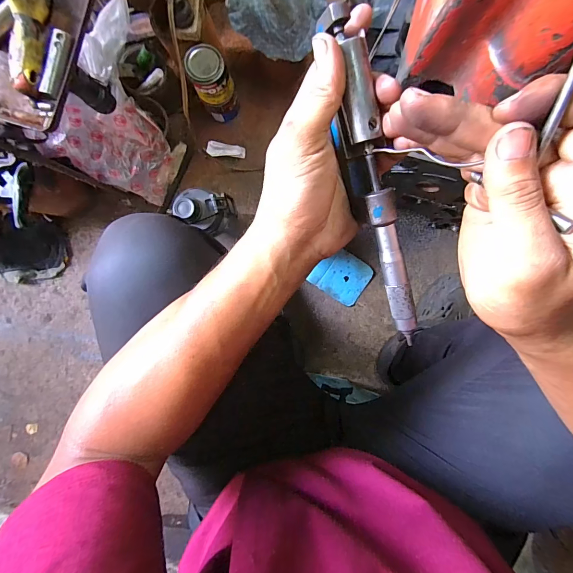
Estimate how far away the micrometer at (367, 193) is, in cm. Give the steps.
Edges: (337, 1), (397, 331)
True size: about 22.4 cm
Size in the image = sqrt((397 - 337)^2 + (331 - 1)^2) = 335 px
Focal length: about 340 px
Depth = focal length * true size / size in the image = 340 * 22.4 / 335 = 22.7 cm
